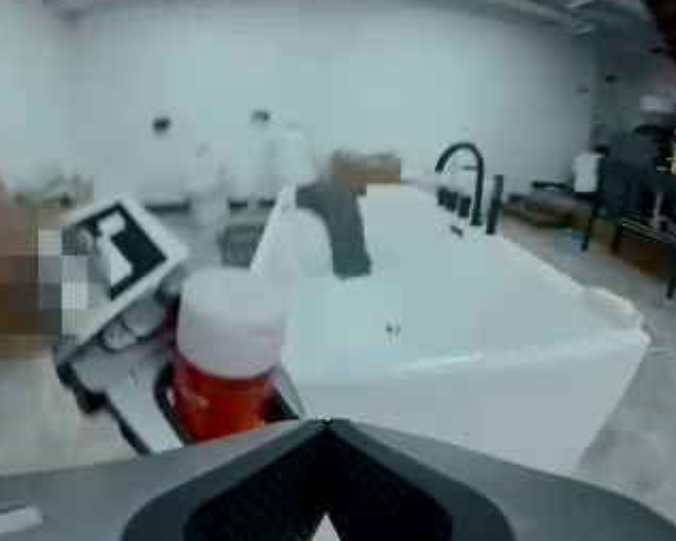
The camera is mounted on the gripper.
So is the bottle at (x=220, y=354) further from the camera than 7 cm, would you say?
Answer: Yes.
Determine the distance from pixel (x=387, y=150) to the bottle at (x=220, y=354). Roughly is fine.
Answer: Around 357 cm.
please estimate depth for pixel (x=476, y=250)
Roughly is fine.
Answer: Around 95 cm.
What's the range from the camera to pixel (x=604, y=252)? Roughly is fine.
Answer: Around 235 cm.
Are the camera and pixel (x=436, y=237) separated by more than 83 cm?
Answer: Yes.
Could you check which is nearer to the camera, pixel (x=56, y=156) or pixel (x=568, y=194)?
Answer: Pixel (x=56, y=156).
